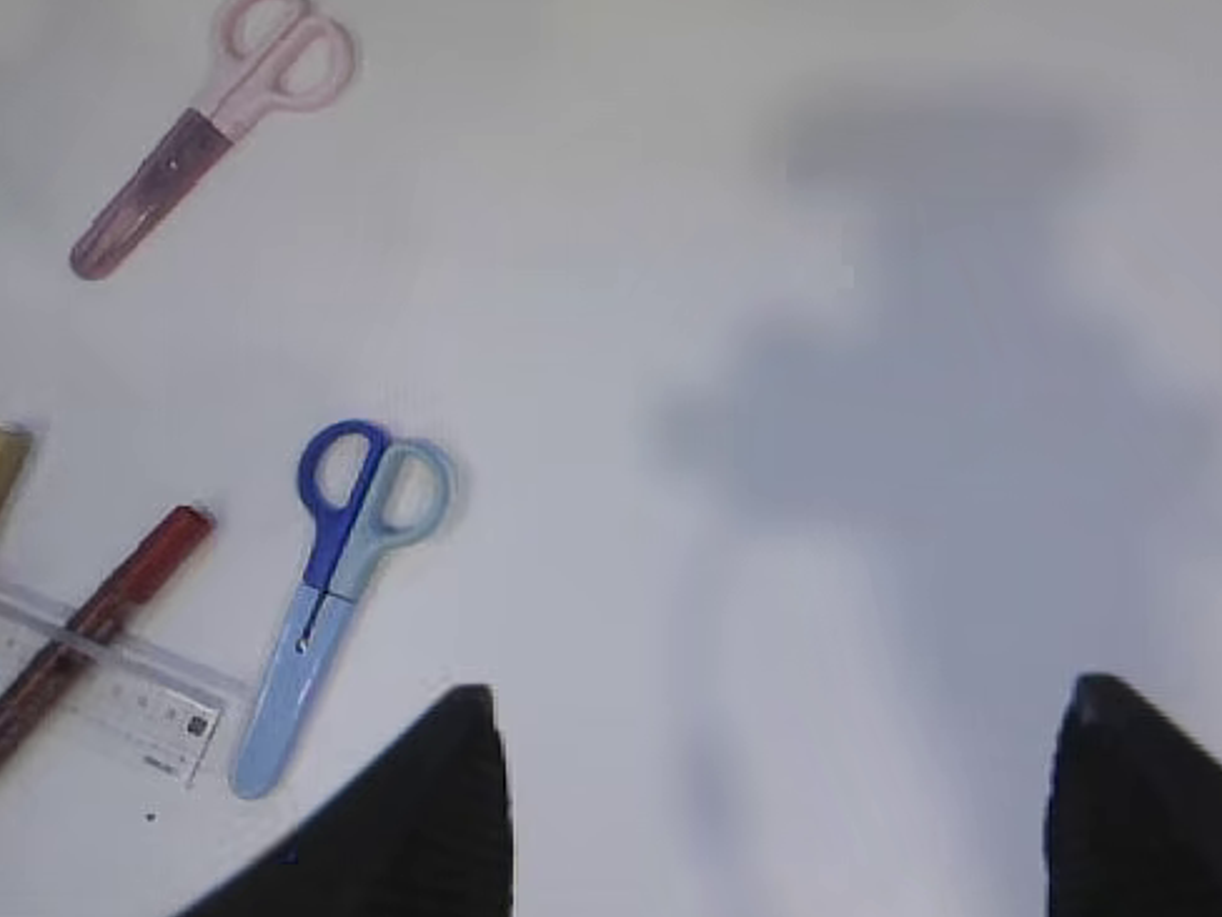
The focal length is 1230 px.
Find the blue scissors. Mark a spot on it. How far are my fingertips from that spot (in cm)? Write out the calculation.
Where the fingertips would meet: pixel (771, 714), depth ≈ 12.1 cm
Blue scissors: pixel (354, 542), depth ≈ 39.3 cm
Forward = object depth - fingertip depth = 39.3 - 12.1 = 27.2 cm
Right of the fingertips ≈ -13.6 cm
Down from the fingertips ≈ 0.2 cm
Distance = √(forward² + right² + down²) = √(27.2² + (-13.6)² + 0.2²) = 30.4 cm
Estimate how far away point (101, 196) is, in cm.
43.1
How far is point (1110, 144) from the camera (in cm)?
39.5
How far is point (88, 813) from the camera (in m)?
0.396
